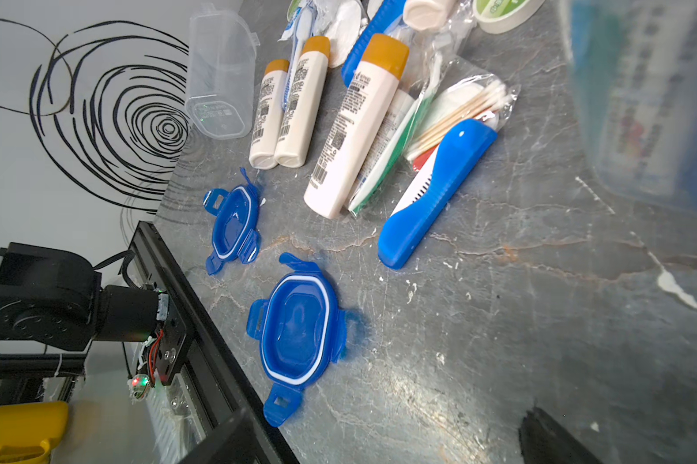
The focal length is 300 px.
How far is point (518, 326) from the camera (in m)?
0.143
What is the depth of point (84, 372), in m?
0.582
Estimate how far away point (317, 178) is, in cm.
21.5
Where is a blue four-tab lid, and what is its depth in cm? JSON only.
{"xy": [296, 323], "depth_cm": 23.8}
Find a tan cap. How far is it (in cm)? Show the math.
Pixel: (387, 53)
Edge pixels: (368, 44), (405, 63)
Size in pixels = √((405 − 368)² + (63 − 44)²) = 42 px
Real size ≈ 2.8 cm
Depth = focal length × real size / size in pixels = 300 × 2.8 / 42 = 20.0 cm
